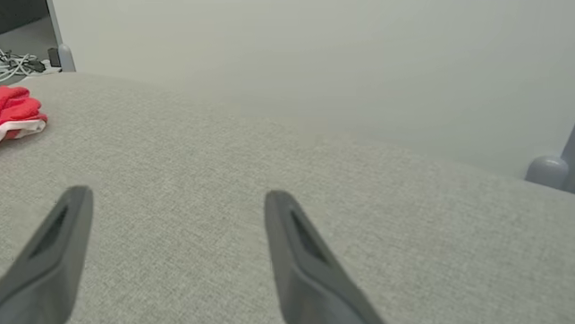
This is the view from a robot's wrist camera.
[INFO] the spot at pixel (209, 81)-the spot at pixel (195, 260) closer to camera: The spot at pixel (195, 260)
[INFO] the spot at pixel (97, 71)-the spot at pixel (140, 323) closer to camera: The spot at pixel (140, 323)
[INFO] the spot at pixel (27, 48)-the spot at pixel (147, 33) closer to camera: The spot at pixel (147, 33)
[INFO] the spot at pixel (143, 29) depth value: 84.5 cm
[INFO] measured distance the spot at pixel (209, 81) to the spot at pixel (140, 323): 66.2 cm
